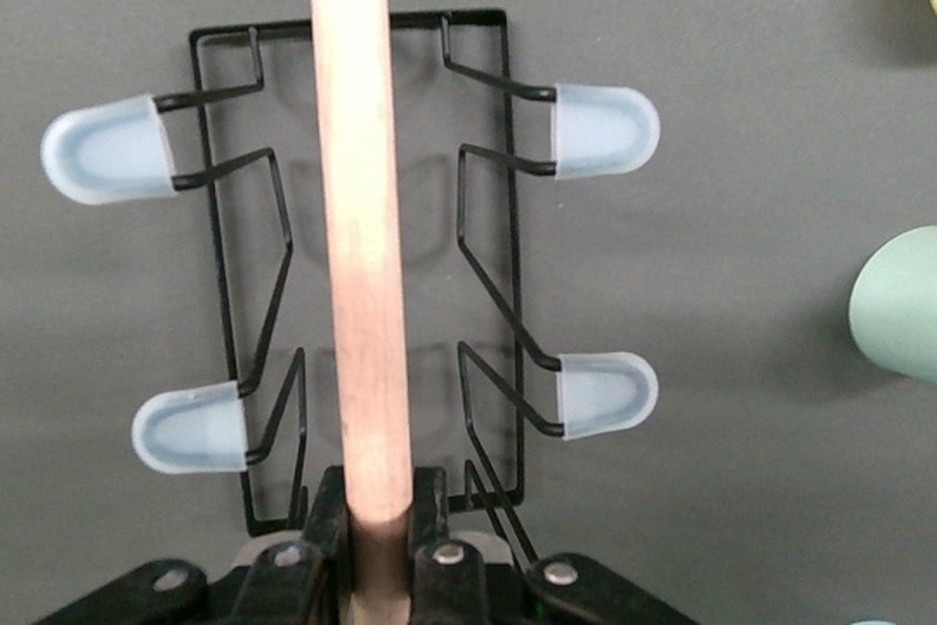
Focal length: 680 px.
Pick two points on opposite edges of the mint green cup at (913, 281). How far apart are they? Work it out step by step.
Real size ≈ 7.1 cm
Endpoints: (913, 230), (913, 375)
Size in the image = 375 - 230 = 145 px
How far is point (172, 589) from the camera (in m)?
0.108
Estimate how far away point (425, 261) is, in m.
0.311
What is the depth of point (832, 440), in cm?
34.7
